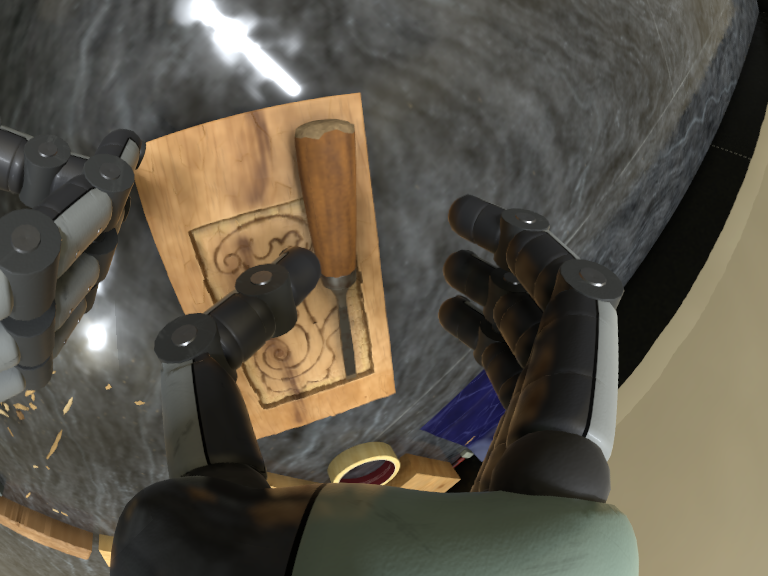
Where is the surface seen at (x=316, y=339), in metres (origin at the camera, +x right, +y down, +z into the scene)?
(-0.052, 0.040, 0.258)

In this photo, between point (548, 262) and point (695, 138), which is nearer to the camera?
point (548, 262)

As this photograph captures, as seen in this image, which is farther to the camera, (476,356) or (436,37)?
(436,37)

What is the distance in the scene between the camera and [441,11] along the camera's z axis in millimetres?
195

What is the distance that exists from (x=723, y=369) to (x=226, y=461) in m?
0.580

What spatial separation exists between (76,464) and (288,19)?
479 millimetres

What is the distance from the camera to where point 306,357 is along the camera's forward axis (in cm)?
26.3

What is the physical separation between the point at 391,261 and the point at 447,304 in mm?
146

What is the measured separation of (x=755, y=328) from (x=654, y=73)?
0.398 meters

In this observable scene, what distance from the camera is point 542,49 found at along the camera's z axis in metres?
0.237

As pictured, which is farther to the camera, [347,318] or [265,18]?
[347,318]

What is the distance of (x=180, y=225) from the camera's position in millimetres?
178

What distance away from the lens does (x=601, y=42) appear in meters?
0.252

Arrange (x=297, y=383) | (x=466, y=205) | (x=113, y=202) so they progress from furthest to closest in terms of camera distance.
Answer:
(x=297, y=383)
(x=466, y=205)
(x=113, y=202)

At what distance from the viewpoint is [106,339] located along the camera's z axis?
0.210 meters

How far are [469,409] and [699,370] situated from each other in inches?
14.09

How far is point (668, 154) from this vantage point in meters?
0.387

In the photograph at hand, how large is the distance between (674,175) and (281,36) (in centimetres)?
62.2

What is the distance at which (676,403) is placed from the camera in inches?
13.41

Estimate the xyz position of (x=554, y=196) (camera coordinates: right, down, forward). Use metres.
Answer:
(0.180, -0.097, 0.323)

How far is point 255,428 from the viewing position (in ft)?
0.904

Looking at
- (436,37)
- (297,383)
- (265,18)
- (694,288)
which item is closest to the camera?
(265,18)

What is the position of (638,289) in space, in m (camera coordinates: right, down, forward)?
(0.427, 0.003, 0.464)
